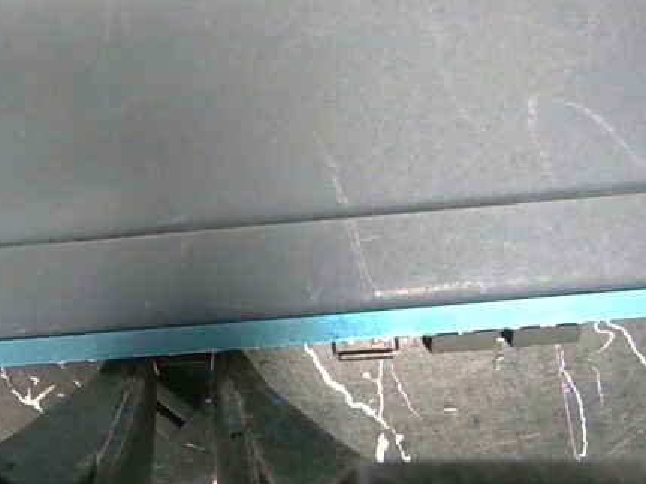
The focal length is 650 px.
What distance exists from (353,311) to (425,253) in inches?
0.55

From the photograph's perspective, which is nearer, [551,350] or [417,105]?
[417,105]

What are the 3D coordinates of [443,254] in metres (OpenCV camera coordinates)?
(0.018, 0.002, 0.104)

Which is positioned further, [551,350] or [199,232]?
[551,350]

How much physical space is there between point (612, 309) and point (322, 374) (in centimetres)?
6.6

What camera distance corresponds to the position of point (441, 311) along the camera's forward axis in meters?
0.107

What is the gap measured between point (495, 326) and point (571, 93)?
36 mm

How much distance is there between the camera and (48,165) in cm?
9.2

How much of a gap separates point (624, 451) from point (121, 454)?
138 mm

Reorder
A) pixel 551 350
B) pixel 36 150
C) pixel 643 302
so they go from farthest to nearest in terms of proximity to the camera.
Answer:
pixel 551 350 > pixel 643 302 > pixel 36 150

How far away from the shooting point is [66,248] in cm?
9.5

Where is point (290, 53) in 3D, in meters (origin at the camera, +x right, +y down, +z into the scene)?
(-0.005, -0.027, 0.093)

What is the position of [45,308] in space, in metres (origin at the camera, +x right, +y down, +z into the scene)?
(-0.044, 0.011, 0.097)

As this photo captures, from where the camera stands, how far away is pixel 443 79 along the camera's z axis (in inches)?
3.83

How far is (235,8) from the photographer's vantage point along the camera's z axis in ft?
0.297

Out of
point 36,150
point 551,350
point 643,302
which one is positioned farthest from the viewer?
point 551,350

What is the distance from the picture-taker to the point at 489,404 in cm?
16.3

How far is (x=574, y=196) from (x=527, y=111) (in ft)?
0.051

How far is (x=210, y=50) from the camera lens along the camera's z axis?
3.59 inches

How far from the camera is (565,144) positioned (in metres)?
0.102

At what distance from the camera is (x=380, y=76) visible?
96 mm

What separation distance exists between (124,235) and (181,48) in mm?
29
